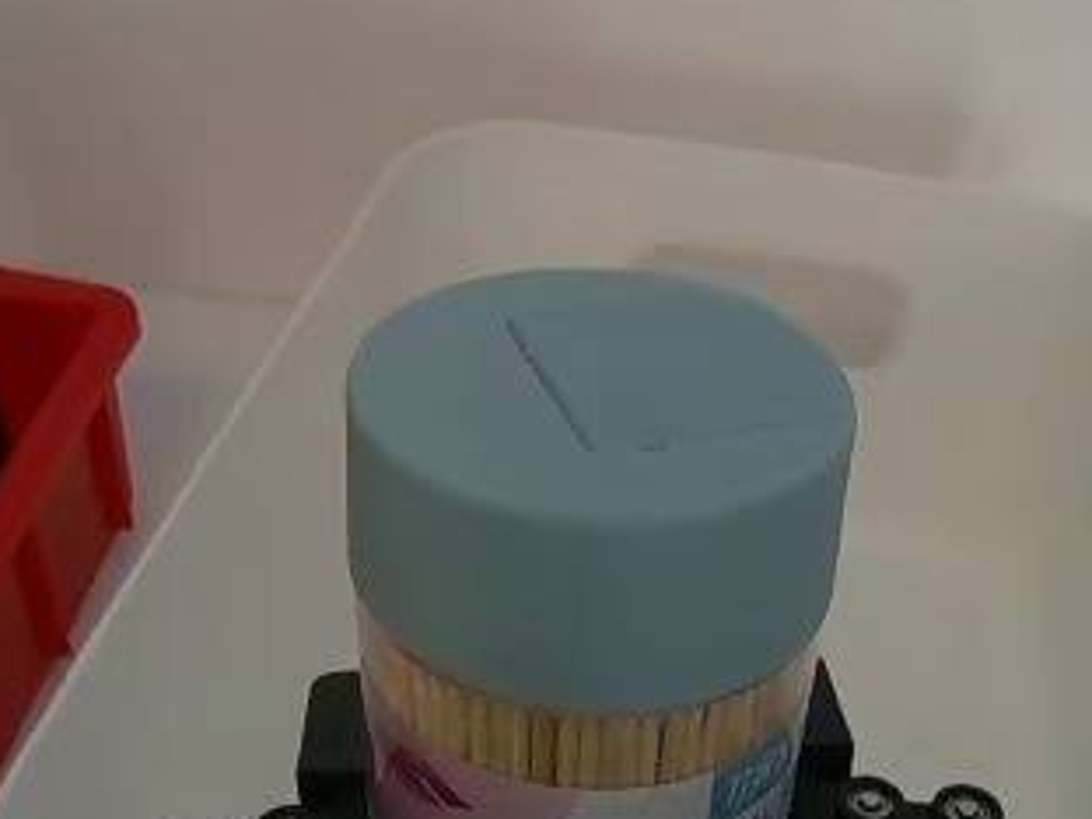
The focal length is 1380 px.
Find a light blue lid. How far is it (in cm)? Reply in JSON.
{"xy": [600, 460], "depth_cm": 10.8}
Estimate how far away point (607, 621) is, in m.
0.10
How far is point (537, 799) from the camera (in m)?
0.11
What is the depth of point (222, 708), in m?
0.28
